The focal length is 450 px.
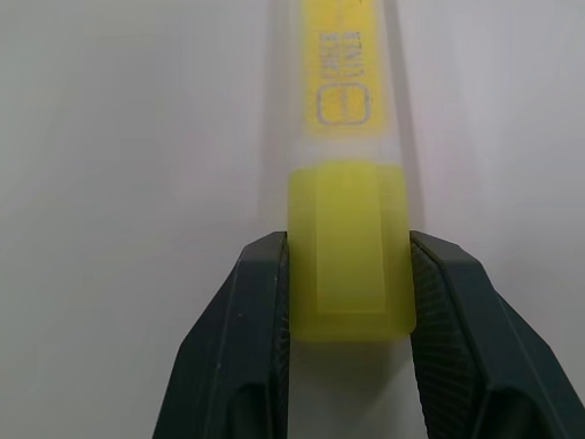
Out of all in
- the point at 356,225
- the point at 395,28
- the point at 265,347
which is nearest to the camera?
the point at 265,347

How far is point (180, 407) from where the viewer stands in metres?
0.06

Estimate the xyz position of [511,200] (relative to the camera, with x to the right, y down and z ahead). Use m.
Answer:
(0.053, -0.005, 0.108)

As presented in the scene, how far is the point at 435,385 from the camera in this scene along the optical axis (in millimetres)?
72

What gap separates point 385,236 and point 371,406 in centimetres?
3.5

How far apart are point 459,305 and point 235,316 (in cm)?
3.3

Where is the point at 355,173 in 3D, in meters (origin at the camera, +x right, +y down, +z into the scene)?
(0.013, -0.009, 0.091)

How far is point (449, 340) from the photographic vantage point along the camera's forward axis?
0.219 feet

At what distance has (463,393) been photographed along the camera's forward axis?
62mm

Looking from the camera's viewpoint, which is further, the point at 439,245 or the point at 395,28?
the point at 395,28

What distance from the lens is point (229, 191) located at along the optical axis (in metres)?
0.11

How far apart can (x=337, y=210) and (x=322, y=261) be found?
1.1 centimetres

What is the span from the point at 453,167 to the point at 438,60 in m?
0.03

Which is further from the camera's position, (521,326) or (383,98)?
(383,98)

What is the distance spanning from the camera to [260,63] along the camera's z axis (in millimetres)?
128

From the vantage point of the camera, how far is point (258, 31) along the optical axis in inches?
5.18

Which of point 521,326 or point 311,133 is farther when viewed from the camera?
point 311,133

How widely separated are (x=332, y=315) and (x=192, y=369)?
2.9 centimetres

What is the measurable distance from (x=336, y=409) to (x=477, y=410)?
1.43 inches

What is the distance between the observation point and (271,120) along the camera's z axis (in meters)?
0.12

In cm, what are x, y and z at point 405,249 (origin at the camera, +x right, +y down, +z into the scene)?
(2.2, 0.6, 8.7)

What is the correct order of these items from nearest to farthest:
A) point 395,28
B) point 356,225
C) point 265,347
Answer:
point 265,347 < point 356,225 < point 395,28

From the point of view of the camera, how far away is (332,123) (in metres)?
0.10
